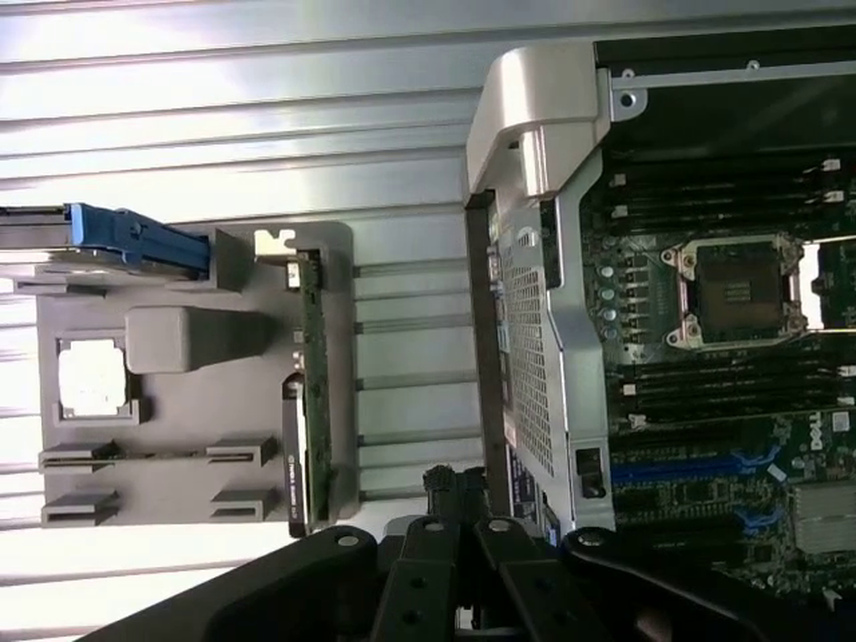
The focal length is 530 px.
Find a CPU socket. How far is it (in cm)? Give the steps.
Position in the image: (738, 284)
Opposite edges: (680, 295), (799, 288)
Span in the image = sqrt((799 - 680)**2 + (295 - 288)**2) = 119 px
Actual span ~ 8.2 cm
Distance = focal length * actual span / span in the image = 530 * 8.2 / 119 = 36.5 cm
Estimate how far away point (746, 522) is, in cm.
34.9
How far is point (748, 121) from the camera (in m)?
0.272
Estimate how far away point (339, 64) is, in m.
0.366
